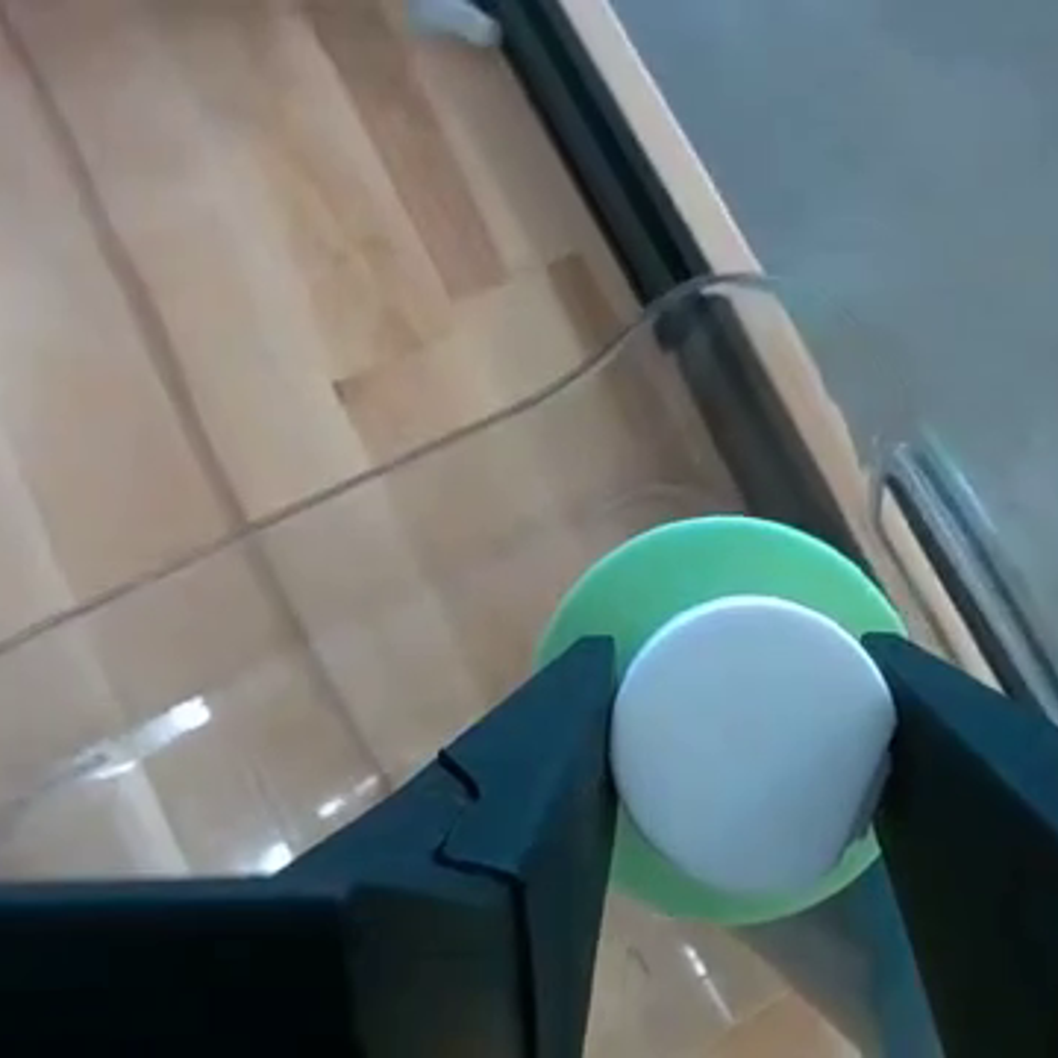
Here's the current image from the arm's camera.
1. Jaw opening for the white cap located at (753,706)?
2.6 centimetres
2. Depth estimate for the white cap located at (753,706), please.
8.9 centimetres
